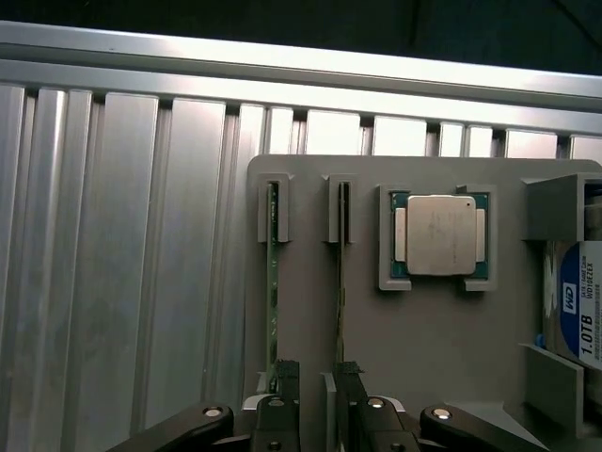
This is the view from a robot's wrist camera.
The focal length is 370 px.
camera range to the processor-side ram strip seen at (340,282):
20 centimeters
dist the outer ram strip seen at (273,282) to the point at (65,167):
14 centimeters
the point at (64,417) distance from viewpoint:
21 centimeters
